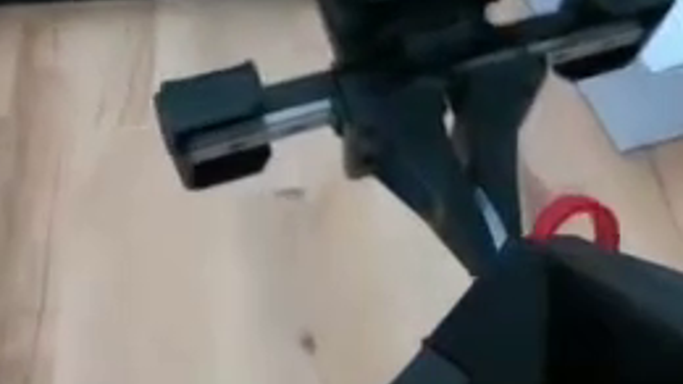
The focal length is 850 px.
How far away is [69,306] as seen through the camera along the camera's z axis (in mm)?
480

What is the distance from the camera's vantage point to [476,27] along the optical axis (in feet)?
0.924

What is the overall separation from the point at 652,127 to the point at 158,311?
1.013 ft

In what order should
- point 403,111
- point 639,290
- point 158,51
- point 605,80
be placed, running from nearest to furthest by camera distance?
point 639,290 < point 403,111 < point 605,80 < point 158,51

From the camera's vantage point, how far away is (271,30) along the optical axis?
0.587 metres

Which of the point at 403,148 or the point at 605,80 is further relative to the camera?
the point at 605,80

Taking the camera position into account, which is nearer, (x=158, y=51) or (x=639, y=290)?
(x=639, y=290)

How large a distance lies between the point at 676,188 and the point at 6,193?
0.399 m

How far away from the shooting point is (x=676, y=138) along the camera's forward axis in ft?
1.729

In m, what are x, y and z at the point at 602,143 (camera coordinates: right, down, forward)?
(0.168, -0.031, 0.528)

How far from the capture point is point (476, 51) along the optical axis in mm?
281

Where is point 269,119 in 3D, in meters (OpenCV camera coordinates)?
(-0.023, -0.024, 0.285)

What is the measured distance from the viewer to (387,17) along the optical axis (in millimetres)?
275

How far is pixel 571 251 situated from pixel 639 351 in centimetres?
2.6

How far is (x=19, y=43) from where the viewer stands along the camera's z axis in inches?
23.03

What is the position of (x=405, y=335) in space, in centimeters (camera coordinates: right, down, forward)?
(3.6, 7.6, 46.3)

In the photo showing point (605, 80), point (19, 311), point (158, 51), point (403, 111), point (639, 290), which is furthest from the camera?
point (158, 51)

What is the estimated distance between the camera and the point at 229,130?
0.913 ft

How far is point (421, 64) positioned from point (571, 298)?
0.199 meters

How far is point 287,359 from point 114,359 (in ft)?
0.289

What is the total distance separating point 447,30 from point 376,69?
27mm

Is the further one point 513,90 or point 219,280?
point 219,280

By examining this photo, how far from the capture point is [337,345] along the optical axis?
18.16 inches
